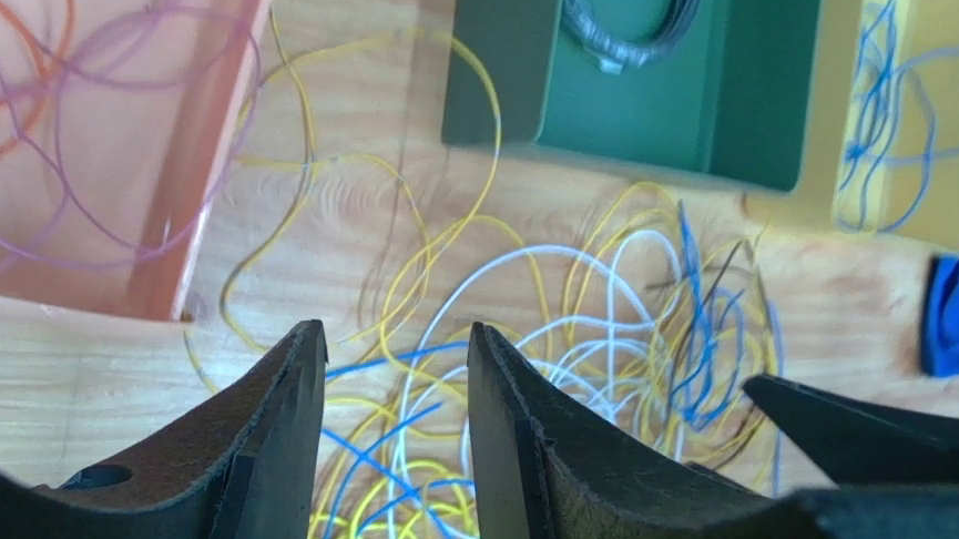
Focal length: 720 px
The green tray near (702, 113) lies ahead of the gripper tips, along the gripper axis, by 26 cm.
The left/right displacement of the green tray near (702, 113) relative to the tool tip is 18 cm right.
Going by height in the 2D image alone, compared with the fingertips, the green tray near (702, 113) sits higher.
